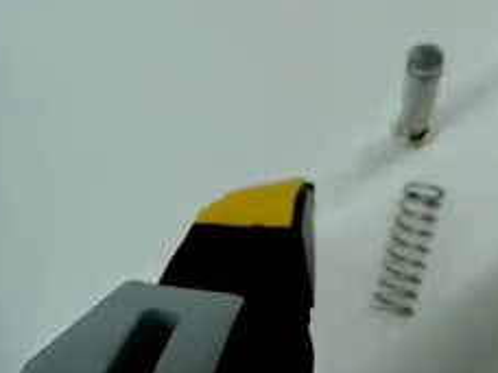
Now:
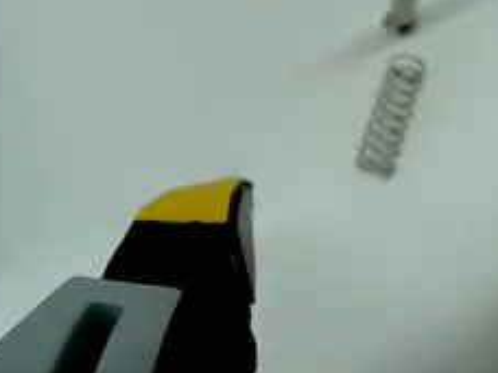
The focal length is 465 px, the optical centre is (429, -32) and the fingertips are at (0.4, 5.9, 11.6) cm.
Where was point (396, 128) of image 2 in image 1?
[415, 260]
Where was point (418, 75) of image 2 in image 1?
[437, 198]
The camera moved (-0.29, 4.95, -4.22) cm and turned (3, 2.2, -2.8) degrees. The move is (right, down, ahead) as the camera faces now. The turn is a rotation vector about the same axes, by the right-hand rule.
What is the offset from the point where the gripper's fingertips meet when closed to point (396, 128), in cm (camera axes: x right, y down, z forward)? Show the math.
Same point in image 1: (415, 260)
Lens distortion: too large to triangulate
Depth ≈ 18.5 cm
Right of the camera ≈ -1.3 cm
Down from the camera ≈ 6.7 cm
Offset = (right, down, depth) − fingertips = (-1.3, 6.7, 18.5) − (0.4, 5.9, 11.6) = (-1.7, 0.8, 6.9) cm
Between the fingers? no
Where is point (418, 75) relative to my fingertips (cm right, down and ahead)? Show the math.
Same point in image 1: (437, 198)
Lens distortion: too large to triangulate
Depth ≈ 20.4 cm
Right of the camera = (x − centre x) × depth / focal length = (418 − 429) × 20.4 / 465 = -0.5 cm
Down from the camera = (y − centre y) × depth / focal length = (75 − (-32)) × 20.4 / 465 = 4.7 cm
Offset = (right, down, depth) − fingertips = (-0.5, 4.7, 20.4) − (0.4, 5.9, 11.6) = (-0.9, -1.2, 8.8) cm
Between the fingers? no
